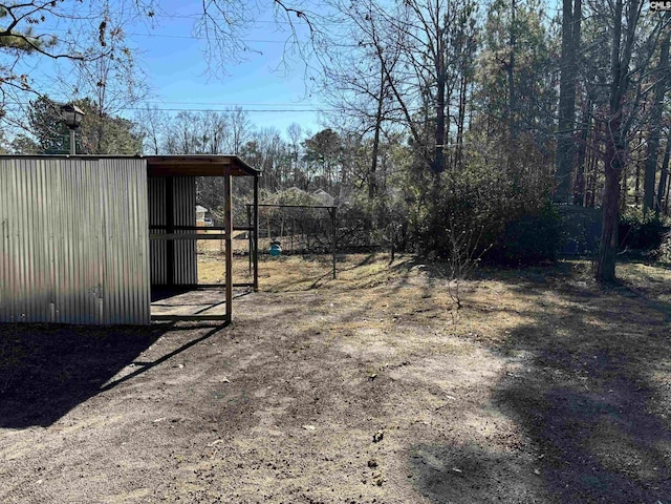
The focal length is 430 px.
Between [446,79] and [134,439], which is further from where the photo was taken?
[446,79]

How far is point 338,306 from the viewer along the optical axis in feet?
23.8

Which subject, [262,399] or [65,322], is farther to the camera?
[65,322]

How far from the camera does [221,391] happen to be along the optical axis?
3727mm

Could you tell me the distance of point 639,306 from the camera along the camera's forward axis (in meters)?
7.37

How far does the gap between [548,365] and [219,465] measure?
11.3 feet

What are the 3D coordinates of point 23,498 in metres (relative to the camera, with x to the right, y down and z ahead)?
(-1.62, 1.27, 2.23)

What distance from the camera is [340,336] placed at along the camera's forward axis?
5434 millimetres

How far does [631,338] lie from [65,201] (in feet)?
23.8

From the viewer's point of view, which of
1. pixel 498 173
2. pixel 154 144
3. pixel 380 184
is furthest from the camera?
pixel 154 144

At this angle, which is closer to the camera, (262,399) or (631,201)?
(262,399)

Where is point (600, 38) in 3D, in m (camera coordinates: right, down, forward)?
(5.61, -4.52, 9.12)

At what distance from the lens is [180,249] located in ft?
28.5

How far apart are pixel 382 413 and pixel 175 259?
656 cm

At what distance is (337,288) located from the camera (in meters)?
9.10

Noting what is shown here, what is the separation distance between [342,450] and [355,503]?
21.6 inches

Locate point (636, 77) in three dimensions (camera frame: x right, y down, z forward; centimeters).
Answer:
(638, -369, 910)

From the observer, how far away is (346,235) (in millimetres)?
16172

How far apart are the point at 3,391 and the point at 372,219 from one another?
13.1 metres

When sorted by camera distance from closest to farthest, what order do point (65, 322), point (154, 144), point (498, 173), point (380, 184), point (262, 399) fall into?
point (262, 399) → point (65, 322) → point (498, 173) → point (380, 184) → point (154, 144)

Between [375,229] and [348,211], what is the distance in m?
1.23

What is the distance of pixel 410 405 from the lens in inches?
135

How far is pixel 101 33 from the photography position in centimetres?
509
